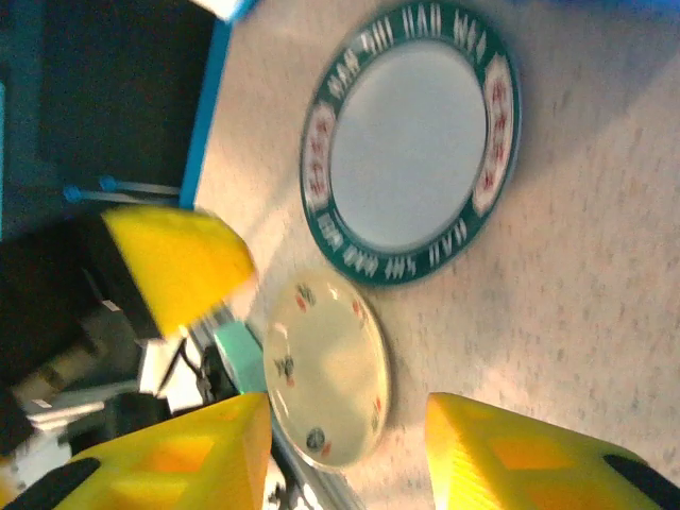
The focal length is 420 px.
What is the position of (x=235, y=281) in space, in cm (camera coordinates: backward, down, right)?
(-15.9, 0.8, -4.1)

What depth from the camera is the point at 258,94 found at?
0.419 metres

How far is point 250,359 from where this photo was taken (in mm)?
400

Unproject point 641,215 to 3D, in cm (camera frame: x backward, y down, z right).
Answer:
(-17.7, -1.9, 12.9)

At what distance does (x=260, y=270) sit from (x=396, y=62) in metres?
0.233

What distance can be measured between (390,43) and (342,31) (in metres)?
0.070

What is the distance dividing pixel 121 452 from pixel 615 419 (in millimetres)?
201

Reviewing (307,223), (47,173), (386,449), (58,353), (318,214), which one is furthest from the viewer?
(47,173)

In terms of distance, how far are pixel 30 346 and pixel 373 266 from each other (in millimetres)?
190

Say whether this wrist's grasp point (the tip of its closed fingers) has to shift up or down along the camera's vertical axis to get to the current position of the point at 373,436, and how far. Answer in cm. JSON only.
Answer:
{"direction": "down", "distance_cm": 9.0}

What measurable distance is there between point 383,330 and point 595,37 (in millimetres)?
203

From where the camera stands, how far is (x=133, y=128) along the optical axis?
1.733 feet

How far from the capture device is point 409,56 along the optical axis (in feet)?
0.865

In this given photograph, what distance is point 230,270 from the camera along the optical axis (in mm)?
158

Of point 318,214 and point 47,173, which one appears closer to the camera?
point 318,214

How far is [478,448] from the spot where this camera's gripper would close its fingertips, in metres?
0.035

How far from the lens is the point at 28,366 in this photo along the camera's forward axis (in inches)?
5.84

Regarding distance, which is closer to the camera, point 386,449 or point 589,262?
point 589,262

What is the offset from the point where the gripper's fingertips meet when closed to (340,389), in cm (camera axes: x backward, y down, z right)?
(-23.1, 6.7, -0.2)

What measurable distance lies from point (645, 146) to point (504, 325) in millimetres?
106

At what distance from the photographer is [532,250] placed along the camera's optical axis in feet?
0.697

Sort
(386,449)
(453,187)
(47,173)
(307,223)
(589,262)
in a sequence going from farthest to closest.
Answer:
(47,173) > (307,223) > (386,449) > (453,187) > (589,262)

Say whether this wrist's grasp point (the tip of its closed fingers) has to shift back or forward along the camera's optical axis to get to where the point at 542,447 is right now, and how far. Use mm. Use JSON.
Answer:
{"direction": "back", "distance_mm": 24}

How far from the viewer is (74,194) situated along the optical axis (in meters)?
0.529

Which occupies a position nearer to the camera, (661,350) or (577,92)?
(661,350)

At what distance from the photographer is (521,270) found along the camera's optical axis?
217 millimetres

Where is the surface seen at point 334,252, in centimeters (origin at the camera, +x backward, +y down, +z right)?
(-30.6, -0.5, -0.5)
